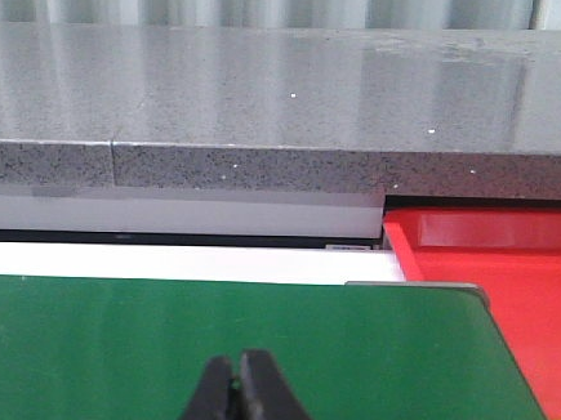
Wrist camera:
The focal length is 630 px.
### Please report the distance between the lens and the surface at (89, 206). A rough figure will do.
The estimated depth of the surface at (89, 206) from the camera is 53 centimeters.

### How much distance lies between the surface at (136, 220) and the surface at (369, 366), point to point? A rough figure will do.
The surface at (369, 366) lies at a distance from the surface at (136, 220) of about 30 centimeters.

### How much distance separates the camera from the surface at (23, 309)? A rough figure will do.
Measured from the camera, the surface at (23, 309) is 32 centimeters away.

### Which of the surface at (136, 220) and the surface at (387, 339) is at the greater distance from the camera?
Of the surface at (136, 220) and the surface at (387, 339), the more distant from the viewpoint is the surface at (136, 220).

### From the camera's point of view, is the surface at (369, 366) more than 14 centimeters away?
Yes

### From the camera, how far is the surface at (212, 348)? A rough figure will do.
The surface at (212, 348) appears at a camera distance of 30 centimeters.

